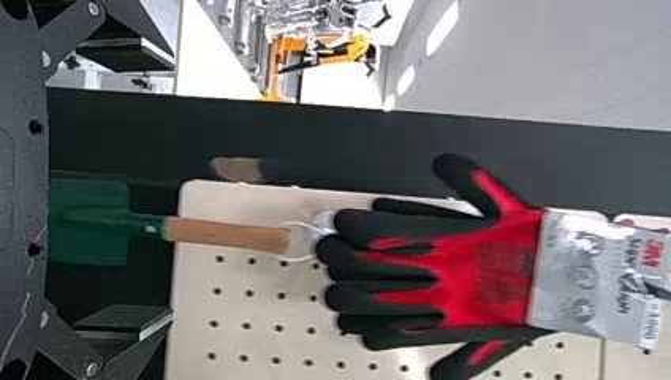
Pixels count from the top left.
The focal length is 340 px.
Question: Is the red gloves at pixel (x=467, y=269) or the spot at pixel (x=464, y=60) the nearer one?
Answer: The red gloves at pixel (x=467, y=269).

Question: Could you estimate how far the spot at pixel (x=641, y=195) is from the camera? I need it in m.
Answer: 0.356 m.

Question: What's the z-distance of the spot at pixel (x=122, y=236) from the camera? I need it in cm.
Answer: 25.8 cm.

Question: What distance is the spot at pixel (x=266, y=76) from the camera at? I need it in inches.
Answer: 187.7 in.

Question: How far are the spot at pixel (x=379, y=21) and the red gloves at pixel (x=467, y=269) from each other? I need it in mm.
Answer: 3837 mm.

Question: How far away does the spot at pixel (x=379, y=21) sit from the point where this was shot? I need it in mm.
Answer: 3578 mm.

